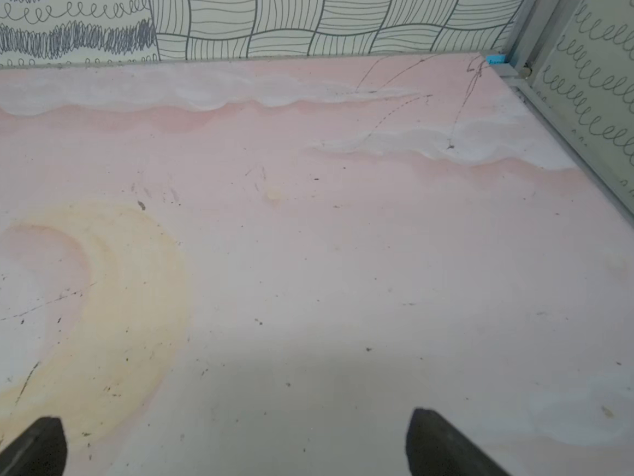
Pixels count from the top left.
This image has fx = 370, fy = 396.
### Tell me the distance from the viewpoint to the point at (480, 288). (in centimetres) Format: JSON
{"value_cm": 23.3}

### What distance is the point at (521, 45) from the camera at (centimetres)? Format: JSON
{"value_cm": 43.9}

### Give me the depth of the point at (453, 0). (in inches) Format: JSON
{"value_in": 16.1}

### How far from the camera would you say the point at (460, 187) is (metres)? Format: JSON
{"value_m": 0.283}

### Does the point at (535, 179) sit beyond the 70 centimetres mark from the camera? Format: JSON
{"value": false}

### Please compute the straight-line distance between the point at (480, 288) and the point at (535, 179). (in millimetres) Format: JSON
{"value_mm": 109}

